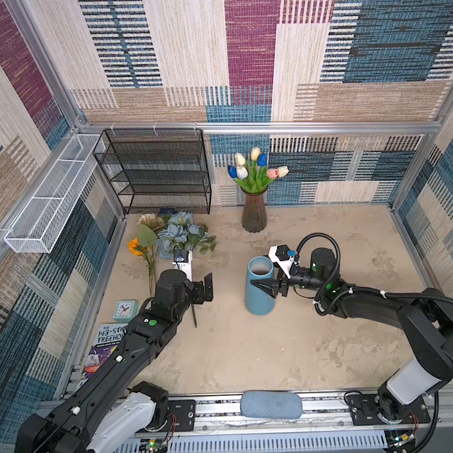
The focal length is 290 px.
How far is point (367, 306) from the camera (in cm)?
60.1
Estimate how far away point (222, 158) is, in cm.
110.1
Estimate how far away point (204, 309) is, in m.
0.940
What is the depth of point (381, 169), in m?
1.162
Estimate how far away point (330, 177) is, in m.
1.184
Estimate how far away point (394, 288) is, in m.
0.996
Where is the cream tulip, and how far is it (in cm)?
(239, 159), 97.0 cm
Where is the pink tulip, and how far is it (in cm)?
(272, 173), 92.4 cm
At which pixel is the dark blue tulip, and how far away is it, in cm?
(262, 159), 94.9 cm
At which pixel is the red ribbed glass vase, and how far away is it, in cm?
(255, 208), 106.0 cm
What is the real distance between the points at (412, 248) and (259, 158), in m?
0.729
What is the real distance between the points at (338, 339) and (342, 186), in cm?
63.7
